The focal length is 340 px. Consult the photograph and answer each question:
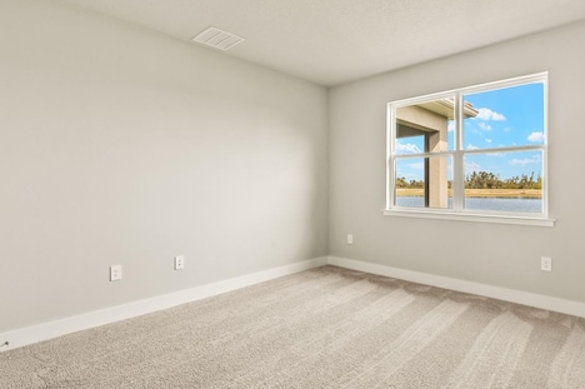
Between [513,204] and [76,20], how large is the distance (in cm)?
412

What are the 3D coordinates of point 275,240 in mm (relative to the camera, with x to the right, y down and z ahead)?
(-197, 560, 4137)

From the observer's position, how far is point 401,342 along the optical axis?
2411 mm

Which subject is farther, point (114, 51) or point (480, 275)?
point (480, 275)

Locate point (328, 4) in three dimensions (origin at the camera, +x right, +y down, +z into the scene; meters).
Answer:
(0.28, -1.46, 2.60)

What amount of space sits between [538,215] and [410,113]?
187 centimetres

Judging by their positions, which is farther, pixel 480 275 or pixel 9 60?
pixel 480 275

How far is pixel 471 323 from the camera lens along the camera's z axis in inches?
106

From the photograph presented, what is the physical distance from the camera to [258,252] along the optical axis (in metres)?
3.94

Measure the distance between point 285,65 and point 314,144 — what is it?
112cm

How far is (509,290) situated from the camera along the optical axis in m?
3.19

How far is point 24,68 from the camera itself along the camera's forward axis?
7.99 feet

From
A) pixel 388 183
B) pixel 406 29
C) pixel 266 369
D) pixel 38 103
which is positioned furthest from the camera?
pixel 388 183

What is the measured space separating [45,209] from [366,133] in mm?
3447

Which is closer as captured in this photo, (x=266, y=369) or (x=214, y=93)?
(x=266, y=369)

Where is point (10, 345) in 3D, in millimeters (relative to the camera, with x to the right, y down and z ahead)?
(-1903, 1023, 2368)

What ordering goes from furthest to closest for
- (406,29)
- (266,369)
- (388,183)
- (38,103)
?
(388,183) > (406,29) > (38,103) > (266,369)

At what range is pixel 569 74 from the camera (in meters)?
2.85

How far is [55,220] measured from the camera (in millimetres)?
2557

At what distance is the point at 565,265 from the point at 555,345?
3.02ft

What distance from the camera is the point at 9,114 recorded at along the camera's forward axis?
2377 millimetres

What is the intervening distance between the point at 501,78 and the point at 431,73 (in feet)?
2.43

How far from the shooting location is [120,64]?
288cm
